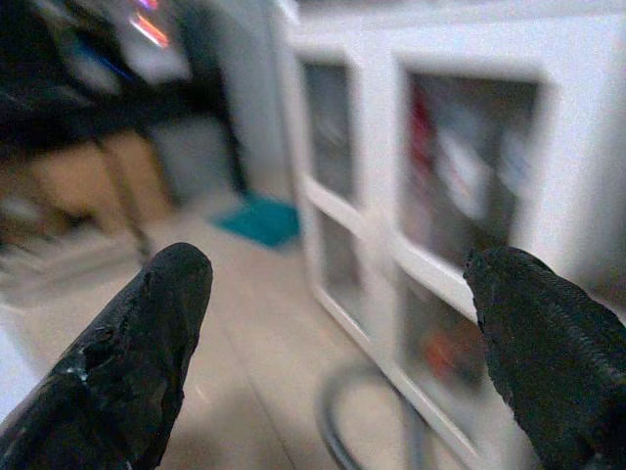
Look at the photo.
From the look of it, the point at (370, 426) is 35.3 inches from the camera.
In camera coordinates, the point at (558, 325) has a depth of 2.7 inches.
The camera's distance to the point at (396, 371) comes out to 35.4 inches.
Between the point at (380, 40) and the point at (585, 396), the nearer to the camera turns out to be the point at (585, 396).
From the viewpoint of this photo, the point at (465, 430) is 29.9 inches away.
